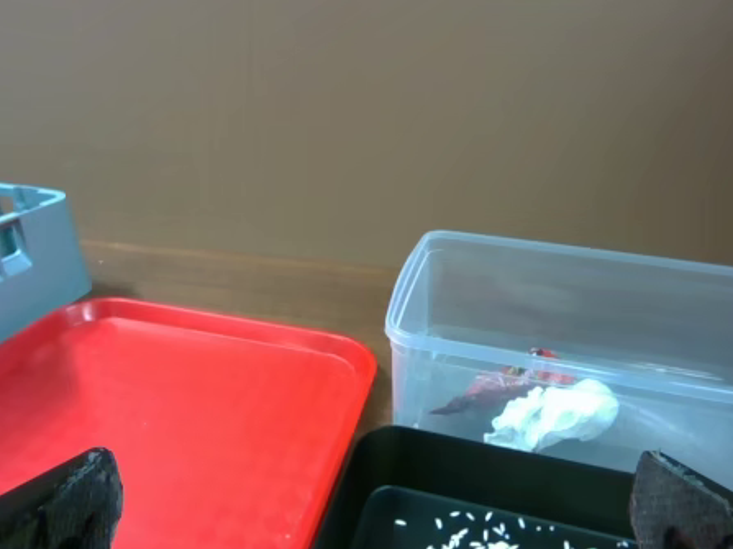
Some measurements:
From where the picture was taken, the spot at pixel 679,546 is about 8.0 centimeters away.
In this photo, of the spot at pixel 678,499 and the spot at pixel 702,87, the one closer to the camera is the spot at pixel 678,499.
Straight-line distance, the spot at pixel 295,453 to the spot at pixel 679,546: 30.0 centimeters.
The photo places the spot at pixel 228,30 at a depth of 55.7 centimeters.
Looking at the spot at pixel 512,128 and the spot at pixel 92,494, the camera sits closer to the spot at pixel 92,494.
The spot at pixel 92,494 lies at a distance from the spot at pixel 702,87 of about 60.7 centimeters.
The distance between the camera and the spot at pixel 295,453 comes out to 35.3 centimeters.
